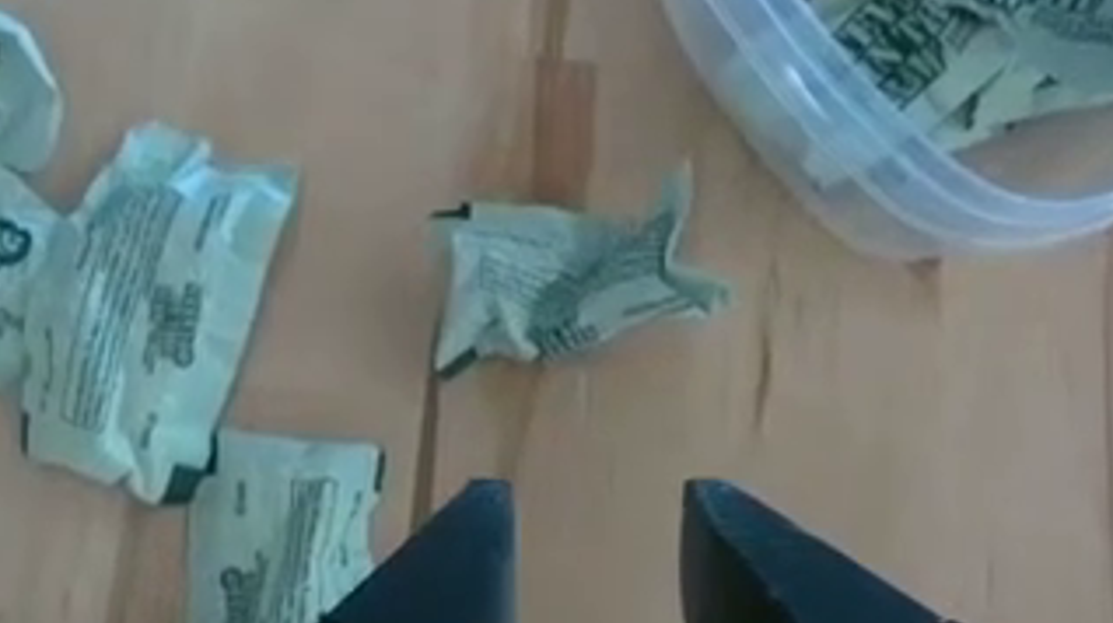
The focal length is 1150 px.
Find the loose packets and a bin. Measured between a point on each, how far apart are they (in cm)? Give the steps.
Loose packets: at (155, 299), depth ~ 17.1 cm
Bin: at (803, 110), depth ~ 15.9 cm
Difference across the image ~ 9.8 cm
Depth difference = 17.1 - 15.9 = 1.2 cm
Straight-line distance = sqrt(difference across the image**2 + depth difference**2) = sqrt(9.8**2 + 1.2**2) = 9.9 cm
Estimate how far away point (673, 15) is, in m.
0.191
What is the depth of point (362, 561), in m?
0.173
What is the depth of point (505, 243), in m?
0.179
